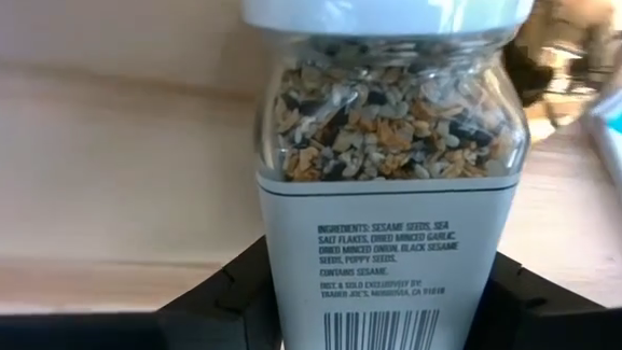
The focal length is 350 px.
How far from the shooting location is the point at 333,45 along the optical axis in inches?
1.79

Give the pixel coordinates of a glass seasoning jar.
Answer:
(384, 165)

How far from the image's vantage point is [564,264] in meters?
0.14

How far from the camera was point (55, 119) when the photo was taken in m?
0.08

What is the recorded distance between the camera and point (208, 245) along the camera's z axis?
0.11 meters

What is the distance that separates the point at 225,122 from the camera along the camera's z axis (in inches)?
3.51

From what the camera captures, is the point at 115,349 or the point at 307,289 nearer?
the point at 115,349

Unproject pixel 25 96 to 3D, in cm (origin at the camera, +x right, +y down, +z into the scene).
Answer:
(-6.3, -1.7, 7.9)

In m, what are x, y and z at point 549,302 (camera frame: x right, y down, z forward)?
(0.042, 0.022, 0.059)

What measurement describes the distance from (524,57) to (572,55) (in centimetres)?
1.1

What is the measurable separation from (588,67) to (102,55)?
4.40 inches

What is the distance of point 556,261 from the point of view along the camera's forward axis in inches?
5.60

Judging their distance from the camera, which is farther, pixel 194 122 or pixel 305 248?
pixel 194 122

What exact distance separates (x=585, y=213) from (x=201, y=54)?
0.484 feet

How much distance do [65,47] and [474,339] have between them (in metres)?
0.11

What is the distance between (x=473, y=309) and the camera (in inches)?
2.65

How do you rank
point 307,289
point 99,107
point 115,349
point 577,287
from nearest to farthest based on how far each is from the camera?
point 115,349, point 307,289, point 99,107, point 577,287

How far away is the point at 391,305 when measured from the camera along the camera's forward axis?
0.06 metres
